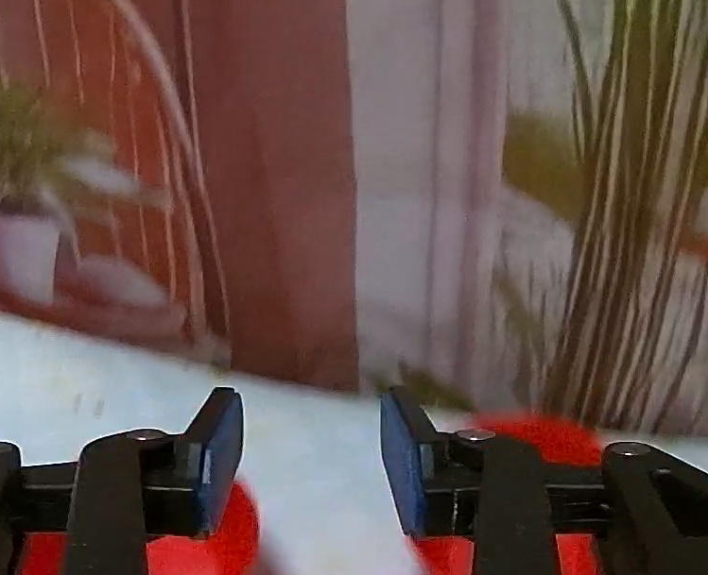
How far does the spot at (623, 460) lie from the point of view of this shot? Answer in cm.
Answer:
Roughly 8.8cm from the viewpoint.
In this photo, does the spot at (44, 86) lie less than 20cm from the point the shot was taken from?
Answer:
nope
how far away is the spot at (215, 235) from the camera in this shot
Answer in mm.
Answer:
517mm, roughly.
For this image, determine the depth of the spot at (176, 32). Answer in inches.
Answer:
16.9in.
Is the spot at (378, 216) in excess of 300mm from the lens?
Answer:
yep
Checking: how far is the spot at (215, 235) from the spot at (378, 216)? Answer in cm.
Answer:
approx 13.1cm
